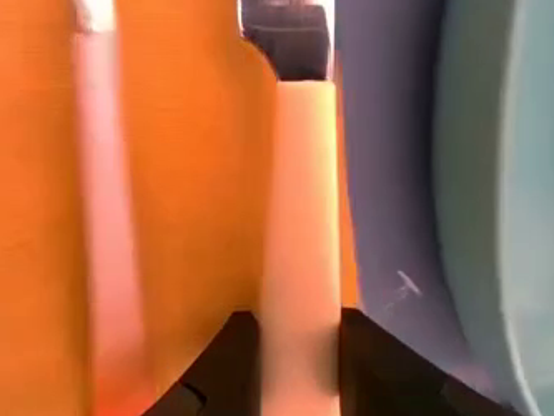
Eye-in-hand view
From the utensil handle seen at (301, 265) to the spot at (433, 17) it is 88 mm.
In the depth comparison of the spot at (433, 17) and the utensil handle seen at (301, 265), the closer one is the utensil handle seen at (301, 265).
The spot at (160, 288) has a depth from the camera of 104 mm.
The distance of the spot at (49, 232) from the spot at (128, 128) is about 23 mm.
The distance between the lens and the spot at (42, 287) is 92 mm.
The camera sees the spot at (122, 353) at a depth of 100 mm.
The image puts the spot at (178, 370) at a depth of 106 mm.
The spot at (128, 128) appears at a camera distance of 97 mm.
